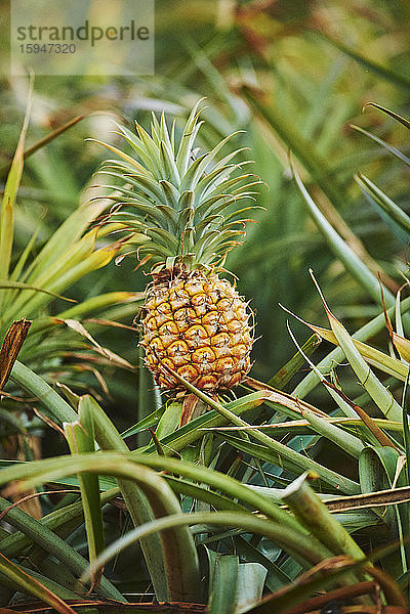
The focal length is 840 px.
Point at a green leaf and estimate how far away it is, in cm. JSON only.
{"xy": [88, 482], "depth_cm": 70.4}
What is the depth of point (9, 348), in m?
0.823
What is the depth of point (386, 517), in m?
0.775
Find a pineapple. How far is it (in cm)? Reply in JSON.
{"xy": [186, 253], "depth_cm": 89.5}
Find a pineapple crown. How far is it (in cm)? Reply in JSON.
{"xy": [178, 194], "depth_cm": 88.2}
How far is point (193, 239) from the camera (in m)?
0.895
